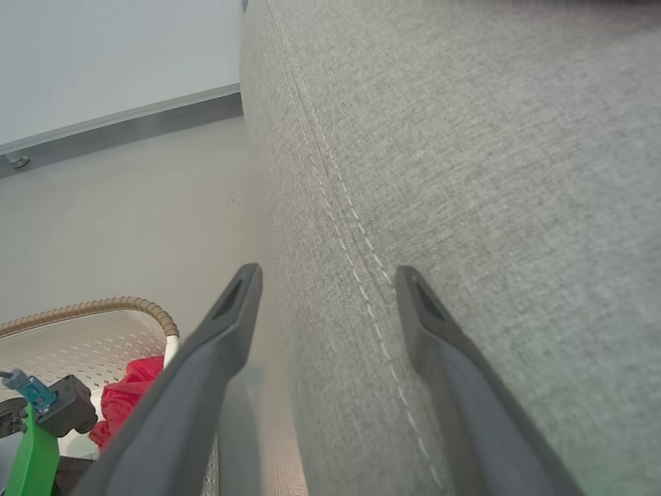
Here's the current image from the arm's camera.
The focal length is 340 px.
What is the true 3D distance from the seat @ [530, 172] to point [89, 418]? 336 mm
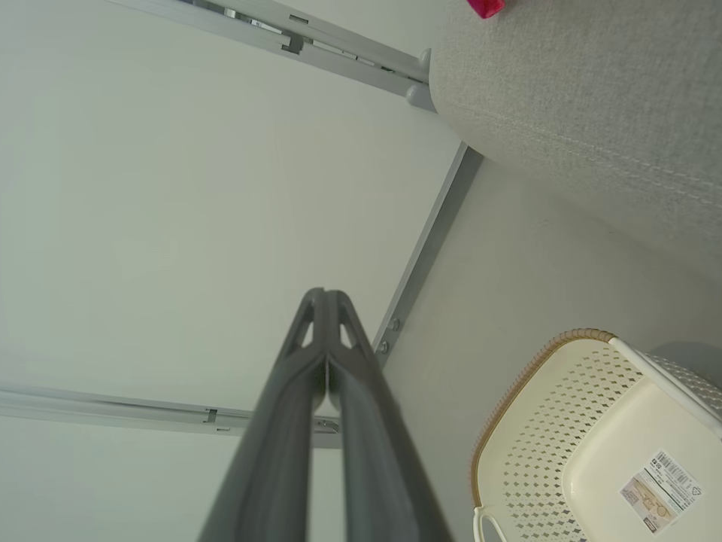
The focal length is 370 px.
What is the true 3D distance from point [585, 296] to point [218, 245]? 715 mm
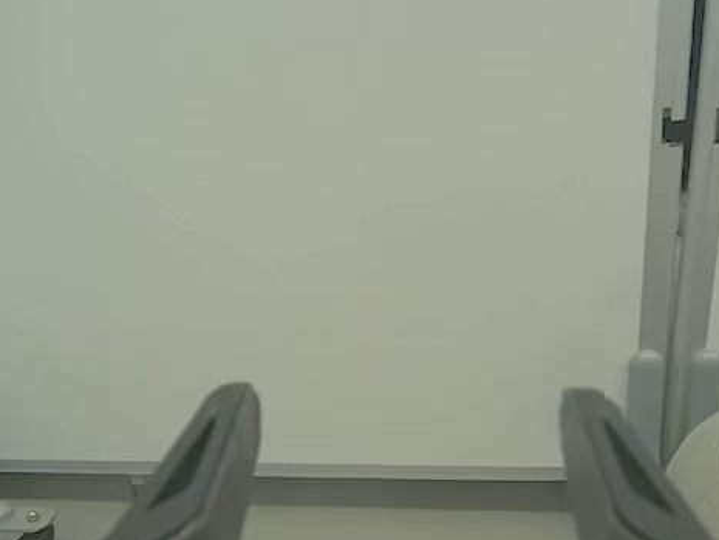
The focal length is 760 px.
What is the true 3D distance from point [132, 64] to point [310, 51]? 196 mm
